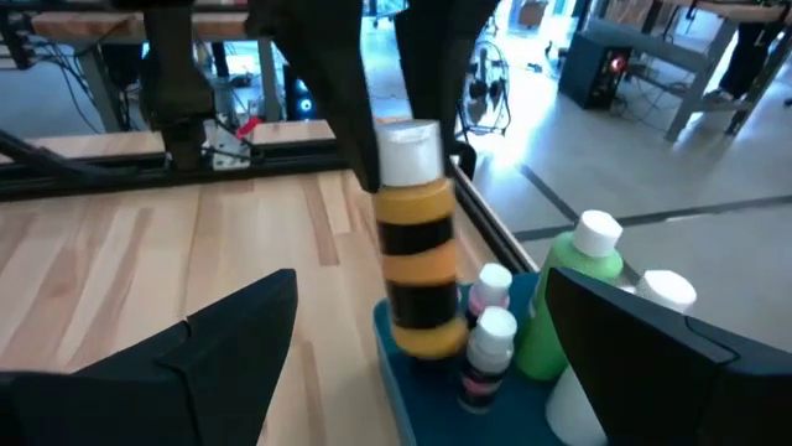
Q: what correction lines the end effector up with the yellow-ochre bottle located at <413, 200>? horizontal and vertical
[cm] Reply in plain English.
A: Approximately 0.3 centimetres left and 1.0 centimetres up.
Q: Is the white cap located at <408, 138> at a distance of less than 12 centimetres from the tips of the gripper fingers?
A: yep
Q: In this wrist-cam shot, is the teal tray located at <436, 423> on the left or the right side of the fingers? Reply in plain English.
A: Right, judging by the image.
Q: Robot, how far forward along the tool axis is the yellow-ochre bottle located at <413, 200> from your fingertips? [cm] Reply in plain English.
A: Approximately 4.7 centimetres.
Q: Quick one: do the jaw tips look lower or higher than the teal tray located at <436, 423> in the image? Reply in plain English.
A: The jaw tips are higher in the image.
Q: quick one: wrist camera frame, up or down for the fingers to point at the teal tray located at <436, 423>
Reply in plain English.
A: Go down to aim at the teal tray located at <436, 423>.
